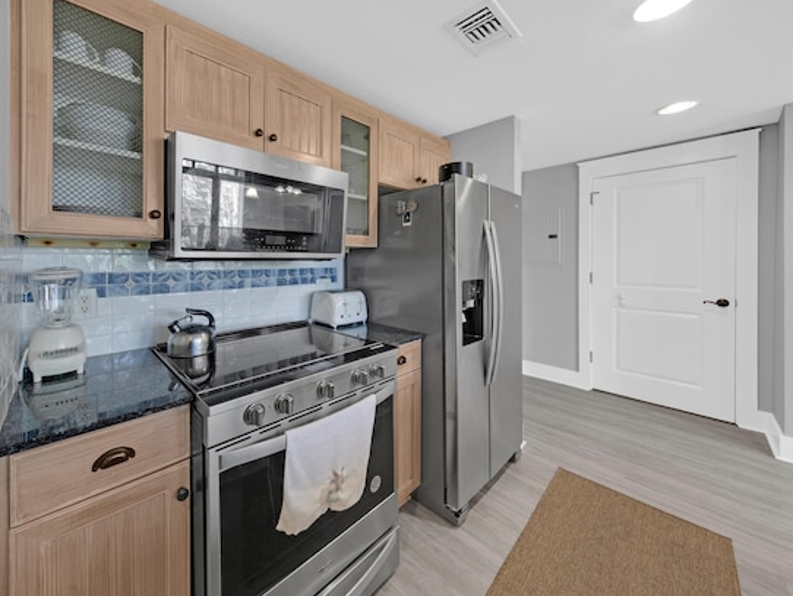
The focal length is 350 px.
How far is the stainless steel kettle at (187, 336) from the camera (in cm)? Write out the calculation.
Opposite edges: (189, 308), (189, 358)
Actual span ≈ 21.1 cm
Span in the image = 358 - 308 = 50 px
Distance from the camera = focal length * actual span / span in the image = 350 * 21.1 / 50 = 147.7 cm
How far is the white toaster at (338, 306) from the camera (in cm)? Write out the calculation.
Opposite edges: (309, 309), (367, 308)
Actual span ≈ 36.1 cm
Span in the image = sqrt((367 - 309)^2 + (309 - 308)^2) = 58 px
Distance from the camera = focal length * actual span / span in the image = 350 * 36.1 / 58 = 217.8 cm
